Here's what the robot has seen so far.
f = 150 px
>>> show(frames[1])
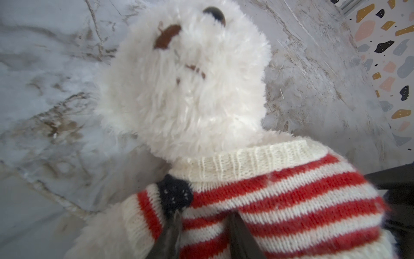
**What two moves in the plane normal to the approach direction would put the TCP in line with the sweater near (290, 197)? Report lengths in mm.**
49 mm right; 22 mm up

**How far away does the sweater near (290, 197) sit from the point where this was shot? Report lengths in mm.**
82 mm

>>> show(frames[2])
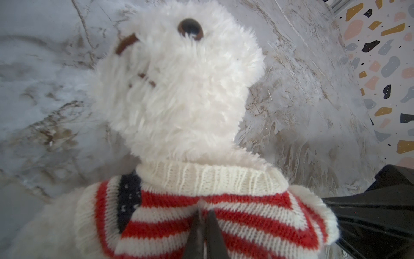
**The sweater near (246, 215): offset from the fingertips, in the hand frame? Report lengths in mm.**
24 mm right; 13 mm up; 7 mm back

